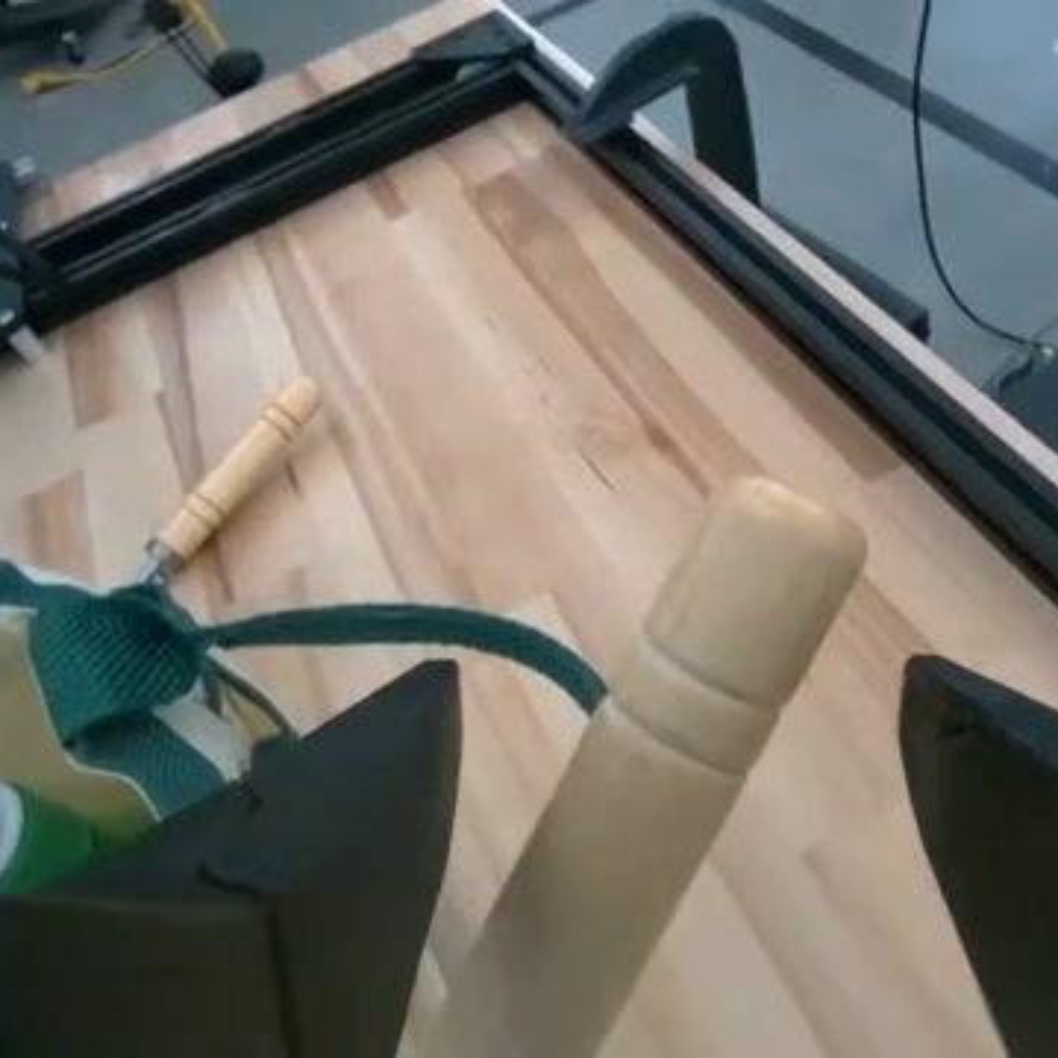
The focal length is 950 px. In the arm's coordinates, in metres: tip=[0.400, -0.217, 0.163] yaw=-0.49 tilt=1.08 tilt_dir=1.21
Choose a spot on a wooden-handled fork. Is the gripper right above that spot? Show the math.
Wooden-handled fork: pixel (677, 706)
Where the gripper would land: (689, 695)
Offset right in the image ≈ 0.000 m
Offset up in the image ≈ -0.009 m
Image right, in the arm's axes = (cos(yaw), sin(yaw)) = (cos(-0.49), sin(-0.49)) = (0.882, -0.471)
Image up, in the arm's axes = (-sin(yaw), cos(yaw)) = (0.471, 0.882)
Move = offset right × image right + offset up × image up = 0.000 × (0.882, -0.471) + (-0.009) × (0.471, 0.882) = (-0.004, -0.008) m
Goal = tip + move = (0.400, -0.217) + (-0.004, -0.008) = (0.396, -0.225) m
Distance to move = √((-0.004)² + (-0.008)²) = 0.009 m
Lined up (within 0.02 m)? 0.009 < 0.02, so yes
